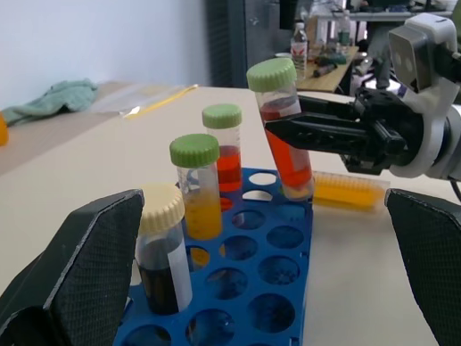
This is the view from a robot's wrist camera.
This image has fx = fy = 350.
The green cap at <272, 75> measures 3.4 cm across.
